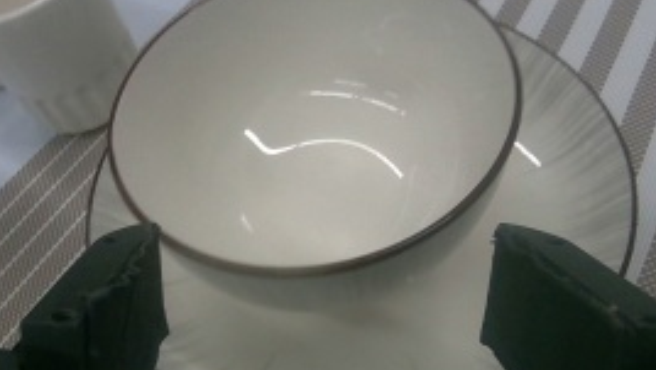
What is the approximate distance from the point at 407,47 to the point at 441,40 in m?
0.014

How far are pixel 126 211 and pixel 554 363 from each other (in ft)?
0.519

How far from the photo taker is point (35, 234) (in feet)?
0.723

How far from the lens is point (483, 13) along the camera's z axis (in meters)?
0.159

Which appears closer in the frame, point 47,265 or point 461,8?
point 461,8

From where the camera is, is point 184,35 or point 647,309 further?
point 184,35

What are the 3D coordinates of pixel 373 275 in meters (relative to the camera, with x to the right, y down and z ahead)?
(0.010, 0.021, 0.124)

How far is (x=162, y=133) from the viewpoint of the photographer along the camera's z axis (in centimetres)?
16.9

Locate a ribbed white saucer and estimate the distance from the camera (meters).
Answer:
(569, 187), 0.190 meters

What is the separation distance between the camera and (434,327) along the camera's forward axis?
0.571 ft

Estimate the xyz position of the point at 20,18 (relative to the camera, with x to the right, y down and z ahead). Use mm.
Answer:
(-119, -65, 198)

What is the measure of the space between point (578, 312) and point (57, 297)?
0.072 m

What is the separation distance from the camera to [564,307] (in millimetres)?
79

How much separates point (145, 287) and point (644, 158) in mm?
201

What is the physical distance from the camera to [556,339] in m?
0.081

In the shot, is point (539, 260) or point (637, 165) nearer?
point (539, 260)

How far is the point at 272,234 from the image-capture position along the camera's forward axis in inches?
7.60

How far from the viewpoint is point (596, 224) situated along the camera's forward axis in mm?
174
